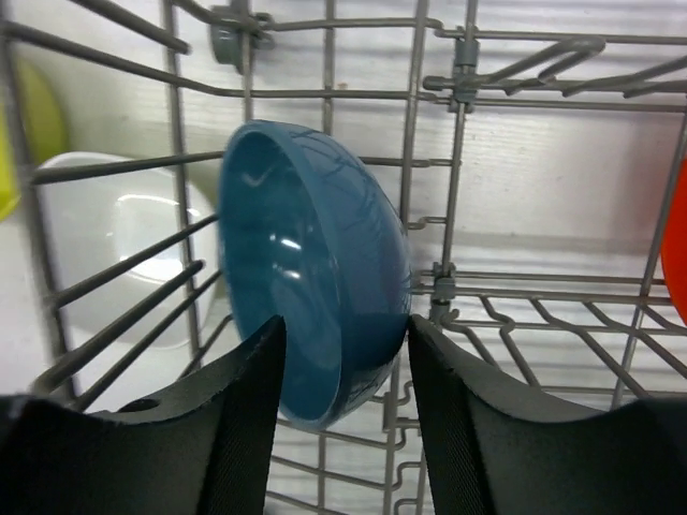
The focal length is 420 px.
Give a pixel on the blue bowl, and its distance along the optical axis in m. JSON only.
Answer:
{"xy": [312, 269], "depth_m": 0.190}

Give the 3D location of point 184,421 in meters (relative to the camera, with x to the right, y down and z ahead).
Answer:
(-0.026, 0.024, 0.064)

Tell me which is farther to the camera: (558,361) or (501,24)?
(558,361)

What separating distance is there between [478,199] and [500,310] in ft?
0.23

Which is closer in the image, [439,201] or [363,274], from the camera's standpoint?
[363,274]

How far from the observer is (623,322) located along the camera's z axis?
0.25m

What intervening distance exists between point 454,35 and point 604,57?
7.8 centimetres

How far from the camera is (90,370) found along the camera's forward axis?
0.928 feet

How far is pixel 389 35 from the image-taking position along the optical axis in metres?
0.21

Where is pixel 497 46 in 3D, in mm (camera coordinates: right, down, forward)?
(73, -110, 211)

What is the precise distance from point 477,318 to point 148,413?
0.698 feet

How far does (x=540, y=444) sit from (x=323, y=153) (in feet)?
0.33

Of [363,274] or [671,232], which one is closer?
[363,274]

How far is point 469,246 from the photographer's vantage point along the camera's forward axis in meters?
0.24

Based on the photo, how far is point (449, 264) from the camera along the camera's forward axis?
9.01 inches

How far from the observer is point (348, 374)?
0.397 feet

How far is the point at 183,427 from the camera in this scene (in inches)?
2.38

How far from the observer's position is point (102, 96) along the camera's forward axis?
0.23 metres
